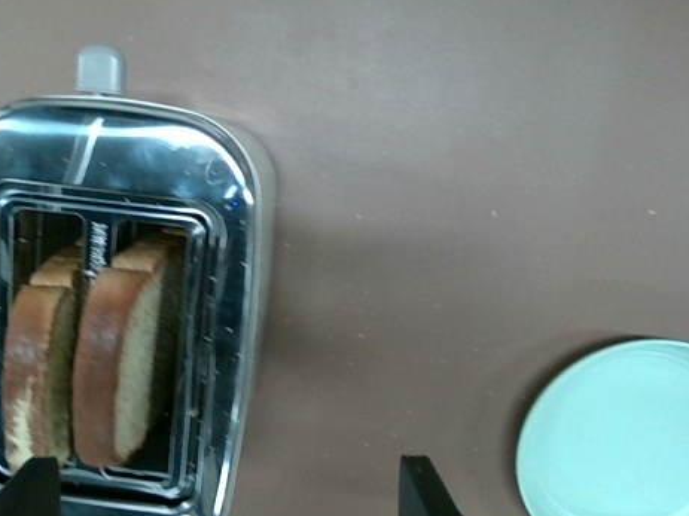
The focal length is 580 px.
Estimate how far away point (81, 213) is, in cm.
28.1
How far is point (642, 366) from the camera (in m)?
0.46
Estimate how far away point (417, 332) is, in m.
0.47
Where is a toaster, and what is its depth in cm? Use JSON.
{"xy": [95, 168], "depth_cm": 27.5}
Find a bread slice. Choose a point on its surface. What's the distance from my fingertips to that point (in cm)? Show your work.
Where the fingertips would meet: pixel (232, 468), depth ≈ 16.4 cm
Bread slice: pixel (125, 348), depth ≈ 25.8 cm
Forward = object depth - fingertip depth = 25.8 - 16.4 = 9.4 cm
Right of the fingertips ≈ -5.3 cm
Down from the fingertips ≈ -1.8 cm
Total distance = √(forward² + right² + down²) = √(9.4² + (-5.3)² + (-1.8)²) = 10.9 cm
